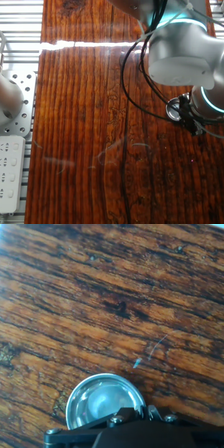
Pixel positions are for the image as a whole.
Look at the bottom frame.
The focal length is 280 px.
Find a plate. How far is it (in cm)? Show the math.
Pixel: (97, 402)
Edges: (66, 406), (136, 389)
Size in the image = sqrt((136 - 66)^2 + (406 - 389)^2) = 72 px
Physical size: about 6.1 cm
Depth = focal length * physical size / size in the image = 280 * 6.1 / 72 = 23.7 cm
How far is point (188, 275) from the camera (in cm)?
26.6
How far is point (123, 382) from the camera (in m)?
0.236
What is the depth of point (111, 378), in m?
0.237
